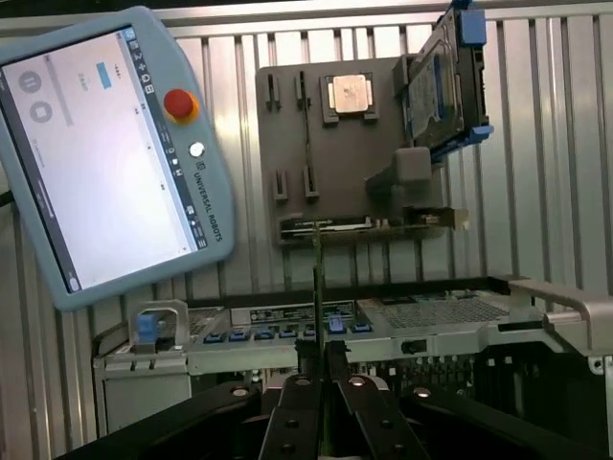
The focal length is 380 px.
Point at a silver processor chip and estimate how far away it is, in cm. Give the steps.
Pixel: (350, 91)
Endpoints: (329, 93), (372, 93)
Size in pixels = 372 - 329 = 43 px
Real size ~ 5.0 cm
Depth = focal length * real size / size in pixels = 380 * 5.0 / 43 = 44.2 cm
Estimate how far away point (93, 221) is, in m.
0.419
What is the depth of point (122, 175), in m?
0.420
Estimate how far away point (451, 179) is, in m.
0.458
